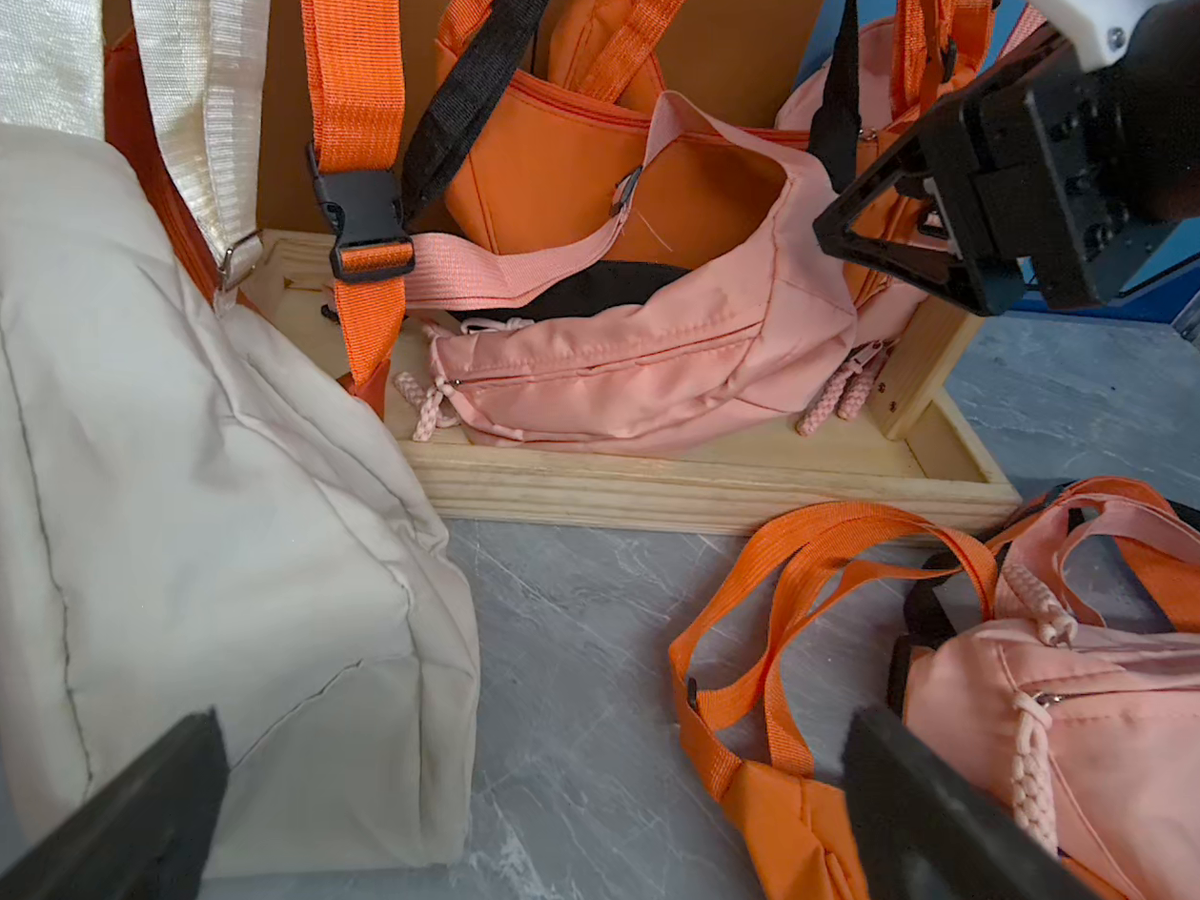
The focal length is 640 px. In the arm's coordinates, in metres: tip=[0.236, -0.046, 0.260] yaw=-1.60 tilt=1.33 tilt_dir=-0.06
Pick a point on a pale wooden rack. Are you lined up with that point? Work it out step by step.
Pale wooden rack: pixel (683, 485)
Where the gripper would land if it went straight down: below the picture
Gap right in the picture ≈ 0.122 m
Gap up in the picture ≈ 0.234 m
Picture right, in the arm's axes = (cos(yaw), sin(yaw)) = (cos(-1.60), sin(-1.60)) = (-0.029, -1.000)
Picture up, in the arm's axes = (-sin(yaw), cos(yaw)) = (1.000, -0.029)
Move = gap right × picture right + gap up × picture up = 0.122 × (-0.029, -1.000) + 0.234 × (1.000, -0.029) = (0.230, -0.129) m
Goal = tip + move = (0.236, -0.046) + (0.230, -0.129) = (0.466, -0.175) m
Length of the move = √(0.230² + (-0.129)²) = 0.264 m
Lined up (within 0.02 m)? 0.264 ≥ 0.02, so no
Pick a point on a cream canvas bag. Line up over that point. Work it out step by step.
Cream canvas bag: pixel (197, 466)
Where the gripper would land if it went straight down: below the picture
Gap right in the picture ≈ -0.088 m
Gap up in the picture ≈ 0.080 m
Picture right, in the arm's axes = (cos(yaw), sin(yaw)) = (cos(-1.60), sin(-1.60)) = (-0.029, -1.000)
Picture up, in the arm's axes = (-sin(yaw), cos(yaw)) = (1.000, -0.029)
Move = gap right × picture right + gap up × picture up = -0.088 × (-0.029, -1.000) + 0.080 × (1.000, -0.029) = (0.083, 0.086) m
Goal = tip + move = (0.236, -0.046) + (0.083, 0.086) = (0.319, 0.040) m
Length of the move = √(0.083² + 0.086²) = 0.120 m
Lined up already (within 0.02 m)? 0.120 ≥ 0.02, so no
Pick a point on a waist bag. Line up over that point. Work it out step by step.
Waist bag: pixel (633, 357)
Where the gripper would land if it went straight down: below the picture
Gap right in the picture ≈ 0.066 m
Gap up in the picture ≈ 0.233 m
Picture right, in the arm's axes = (cos(yaw), sin(yaw)) = (cos(-1.60), sin(-1.60)) = (-0.029, -1.000)
Picture up, in the arm's axes = (-sin(yaw), cos(yaw)) = (1.000, -0.029)
Move = gap right × picture right + gap up × picture up = 0.066 × (-0.029, -1.000) + 0.233 × (1.000, -0.029) = (0.231, -0.073) m
Goal = tip + move = (0.236, -0.046) + (0.231, -0.073) = (0.467, -0.119) m
Length of the move = √(0.231² + (-0.073)²) = 0.242 m
Lined up already (within 0.02 m)? 0.242 ≥ 0.02, so no
